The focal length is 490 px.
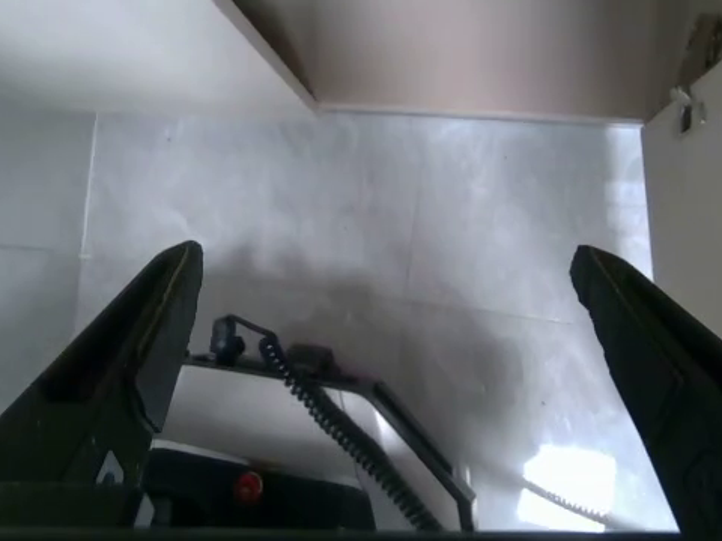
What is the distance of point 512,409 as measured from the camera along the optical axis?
688 millimetres

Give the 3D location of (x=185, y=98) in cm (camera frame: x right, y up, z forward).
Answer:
(-21.7, 21.4, 60.6)

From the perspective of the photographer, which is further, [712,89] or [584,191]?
[584,191]

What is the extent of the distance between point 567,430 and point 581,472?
5.9 cm

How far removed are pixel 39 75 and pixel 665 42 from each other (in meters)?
0.696

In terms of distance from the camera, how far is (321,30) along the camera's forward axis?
60.8cm

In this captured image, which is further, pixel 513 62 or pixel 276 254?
pixel 276 254

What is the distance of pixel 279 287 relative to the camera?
2.504 feet

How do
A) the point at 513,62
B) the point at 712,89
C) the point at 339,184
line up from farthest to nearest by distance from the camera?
the point at 339,184, the point at 513,62, the point at 712,89

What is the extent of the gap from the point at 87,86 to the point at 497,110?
0.499 m

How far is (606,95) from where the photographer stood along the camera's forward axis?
55.8cm

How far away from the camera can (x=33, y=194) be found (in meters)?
0.726

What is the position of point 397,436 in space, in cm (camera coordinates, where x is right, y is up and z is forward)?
(3.7, -16.6, 49.3)

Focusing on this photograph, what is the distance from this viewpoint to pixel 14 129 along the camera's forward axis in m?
0.681

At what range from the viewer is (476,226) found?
705 millimetres

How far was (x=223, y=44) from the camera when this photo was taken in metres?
0.435

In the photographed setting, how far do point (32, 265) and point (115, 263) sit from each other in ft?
0.392

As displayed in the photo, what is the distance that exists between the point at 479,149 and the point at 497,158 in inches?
1.13

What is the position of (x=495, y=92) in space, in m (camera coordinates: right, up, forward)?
(0.160, 0.212, 0.584)

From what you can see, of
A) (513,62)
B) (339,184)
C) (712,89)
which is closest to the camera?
(712,89)

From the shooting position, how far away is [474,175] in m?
0.708

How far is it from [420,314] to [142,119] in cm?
55.9

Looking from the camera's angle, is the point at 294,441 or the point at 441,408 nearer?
the point at 294,441
